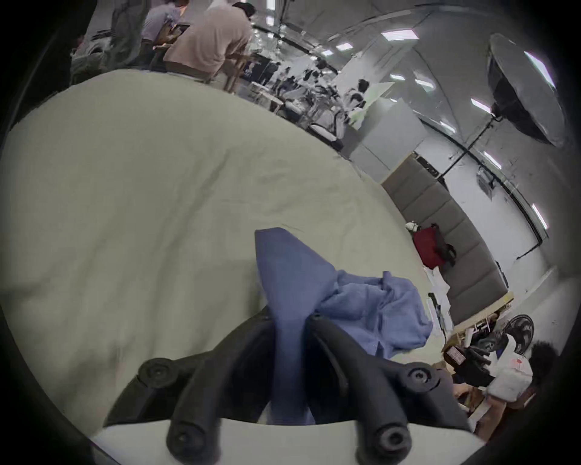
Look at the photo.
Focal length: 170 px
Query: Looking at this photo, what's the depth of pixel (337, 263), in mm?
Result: The camera is separated from pixel (337, 263) by 277 millimetres.
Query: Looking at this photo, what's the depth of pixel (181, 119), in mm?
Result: The camera is separated from pixel (181, 119) by 277 millimetres.
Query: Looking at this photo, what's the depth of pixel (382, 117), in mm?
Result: The camera is separated from pixel (382, 117) by 2370 millimetres.
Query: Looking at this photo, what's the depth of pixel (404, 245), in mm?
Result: The camera is separated from pixel (404, 245) by 618 millimetres.
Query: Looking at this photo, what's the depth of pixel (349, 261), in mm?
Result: The camera is separated from pixel (349, 261) by 300 millimetres.
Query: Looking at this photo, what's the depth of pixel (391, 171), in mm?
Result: The camera is separated from pixel (391, 171) by 1135 millimetres.
